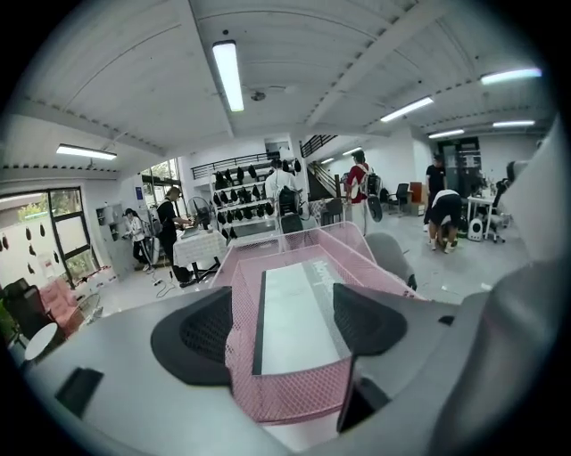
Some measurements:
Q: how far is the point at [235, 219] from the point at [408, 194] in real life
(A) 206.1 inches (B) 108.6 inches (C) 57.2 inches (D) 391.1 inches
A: (A)
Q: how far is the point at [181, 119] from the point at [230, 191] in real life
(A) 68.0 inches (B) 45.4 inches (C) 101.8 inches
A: (A)
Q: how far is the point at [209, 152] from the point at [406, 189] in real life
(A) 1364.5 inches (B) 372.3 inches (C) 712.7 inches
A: (B)
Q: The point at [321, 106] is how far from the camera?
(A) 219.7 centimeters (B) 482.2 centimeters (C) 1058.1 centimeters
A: (A)
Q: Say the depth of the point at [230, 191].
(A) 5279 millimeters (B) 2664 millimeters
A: (B)
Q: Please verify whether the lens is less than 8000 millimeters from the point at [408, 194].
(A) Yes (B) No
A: (A)
